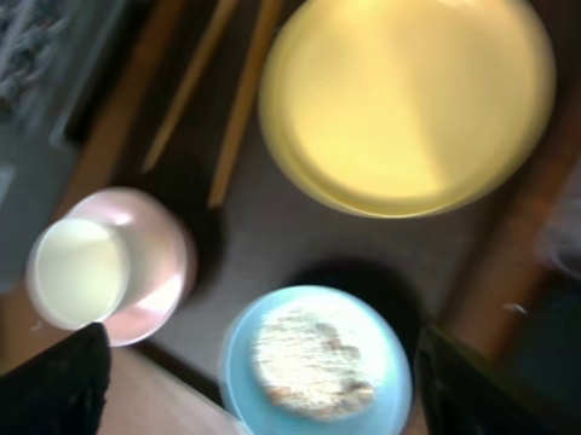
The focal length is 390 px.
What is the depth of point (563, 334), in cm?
25.6
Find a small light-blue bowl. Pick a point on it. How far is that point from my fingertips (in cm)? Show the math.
Where the fingertips would meet: pixel (257, 359), depth ≈ 9.5 cm
Small light-blue bowl: pixel (397, 393), depth ≈ 25.0 cm
Ahead = object depth − fingertip depth = 25.0 − 9.5 = 15.5 cm
Right of the fingertips ≈ 9.0 cm
Down from the fingertips ≈ 7.9 cm
Straight-line distance = √(ahead² + right² + down²) = √(15.5² + 9.0² + 7.9²) = 19.6 cm
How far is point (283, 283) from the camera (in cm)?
30.9
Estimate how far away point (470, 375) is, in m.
0.076
